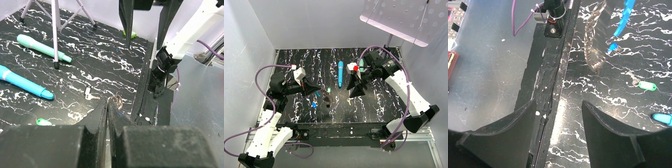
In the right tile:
Which lies at a shorter distance from the camera: the spot at pixel x=503, y=100 or the spot at pixel x=493, y=13?
The spot at pixel x=503, y=100
What's the distance to the spot at pixel x=663, y=105 from the camera position? (Unit: inches)
15.2 inches
Tell me the distance from the camera to the spot at pixel x=541, y=18. (Unit: inches)
21.1 inches
How far is the spot at pixel x=663, y=105 located from the spot at pixel x=541, y=18? (Unit: inches)
20.1 inches
